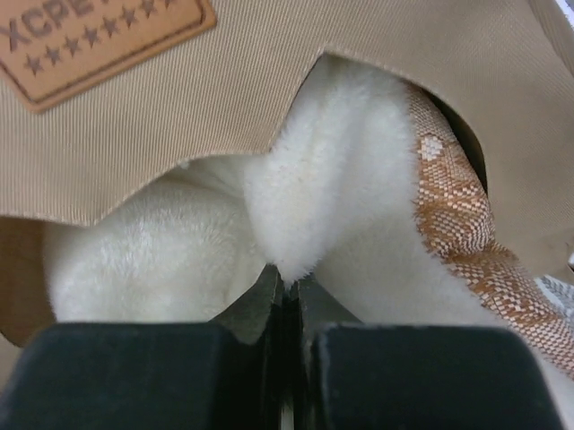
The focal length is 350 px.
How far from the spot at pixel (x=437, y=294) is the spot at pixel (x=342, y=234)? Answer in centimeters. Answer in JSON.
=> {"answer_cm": 4.1}
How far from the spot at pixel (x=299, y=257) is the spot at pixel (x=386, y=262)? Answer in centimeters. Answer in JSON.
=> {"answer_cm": 3.4}
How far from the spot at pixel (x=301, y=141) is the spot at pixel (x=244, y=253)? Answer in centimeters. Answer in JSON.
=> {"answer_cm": 5.3}
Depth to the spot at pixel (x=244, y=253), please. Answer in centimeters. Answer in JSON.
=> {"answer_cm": 14.6}
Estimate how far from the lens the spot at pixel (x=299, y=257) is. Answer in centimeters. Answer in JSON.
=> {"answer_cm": 12.6}
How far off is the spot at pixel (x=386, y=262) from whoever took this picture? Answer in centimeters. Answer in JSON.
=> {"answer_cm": 13.3}
